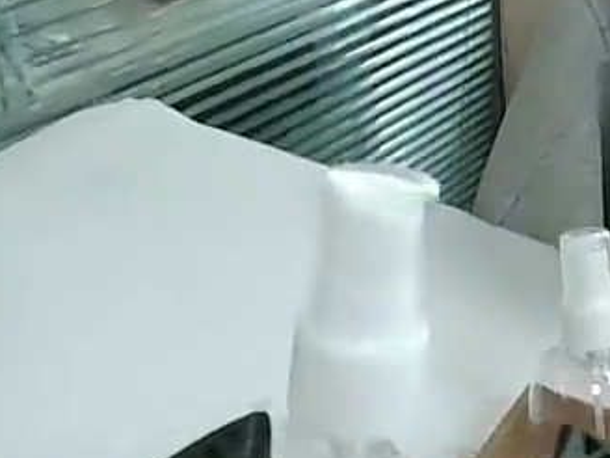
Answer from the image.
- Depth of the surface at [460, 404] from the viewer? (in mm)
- 450 mm
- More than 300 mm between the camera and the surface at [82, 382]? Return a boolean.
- true
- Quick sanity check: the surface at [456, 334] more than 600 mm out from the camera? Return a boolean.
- false
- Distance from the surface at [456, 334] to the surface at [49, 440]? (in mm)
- 241 mm
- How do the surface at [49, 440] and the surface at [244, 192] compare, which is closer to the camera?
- the surface at [49, 440]
